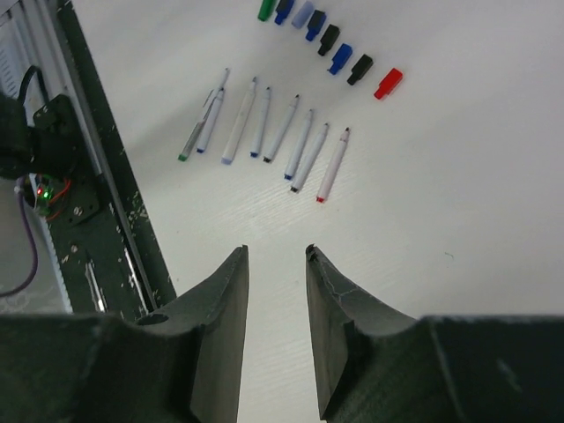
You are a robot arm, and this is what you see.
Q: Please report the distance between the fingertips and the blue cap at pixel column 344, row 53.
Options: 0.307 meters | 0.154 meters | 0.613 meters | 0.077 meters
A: 0.307 meters
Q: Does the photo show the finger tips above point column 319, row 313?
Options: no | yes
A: yes
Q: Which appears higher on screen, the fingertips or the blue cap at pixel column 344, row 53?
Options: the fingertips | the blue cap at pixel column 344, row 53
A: the blue cap at pixel column 344, row 53
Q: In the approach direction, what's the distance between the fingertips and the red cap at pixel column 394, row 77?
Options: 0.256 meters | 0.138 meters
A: 0.256 meters
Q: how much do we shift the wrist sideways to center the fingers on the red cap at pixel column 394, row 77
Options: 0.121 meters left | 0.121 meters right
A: 0.121 meters right
